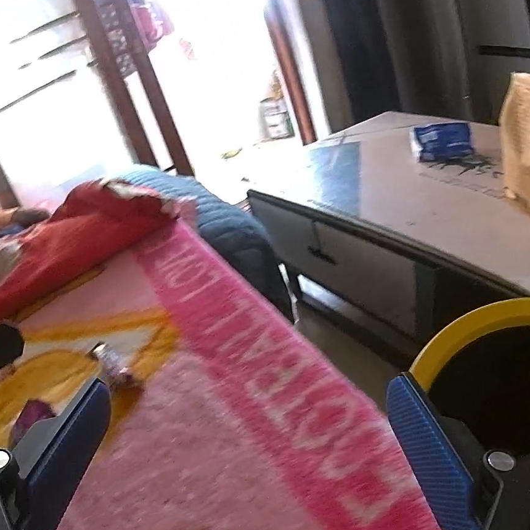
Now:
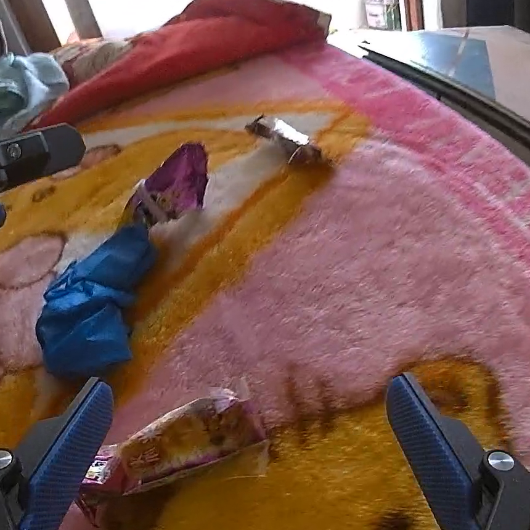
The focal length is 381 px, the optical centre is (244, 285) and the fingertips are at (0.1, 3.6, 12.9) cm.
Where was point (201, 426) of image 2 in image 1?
out of view
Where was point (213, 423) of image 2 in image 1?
out of view
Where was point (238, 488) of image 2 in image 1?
out of view
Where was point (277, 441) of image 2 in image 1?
out of view
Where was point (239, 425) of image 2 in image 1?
out of view
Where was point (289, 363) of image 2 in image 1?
out of view
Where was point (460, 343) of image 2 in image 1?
[199, 527]
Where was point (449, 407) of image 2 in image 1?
out of view
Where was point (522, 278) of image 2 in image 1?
[261, 469]
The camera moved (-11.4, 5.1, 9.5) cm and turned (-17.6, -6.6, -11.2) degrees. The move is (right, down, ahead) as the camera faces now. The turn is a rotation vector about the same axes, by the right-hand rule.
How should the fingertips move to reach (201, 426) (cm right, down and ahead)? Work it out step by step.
Match in image 1: out of view, so can't triangulate
Estimated depth ≈ 13.6 cm
Right of the camera ≈ -1.6 cm
Down from the camera ≈ 5.3 cm
Offset = (right, down, depth) - fingertips = (-1.6, 5.3, 13.6) - (0.1, 3.6, 12.9) = (-1.7, 1.7, 0.7) cm
Is that point where the fingertips would close? maybe
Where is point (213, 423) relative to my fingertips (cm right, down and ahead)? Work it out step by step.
Match in image 1: out of view, so can't triangulate
Estimated depth ≈ 13.6 cm
Right of the camera ≈ -1.1 cm
Down from the camera ≈ 5.2 cm
Offset = (right, down, depth) - fingertips = (-1.1, 5.2, 13.6) - (0.1, 3.6, 12.9) = (-1.2, 1.6, 0.7) cm
Is that point where the fingertips would close? maybe
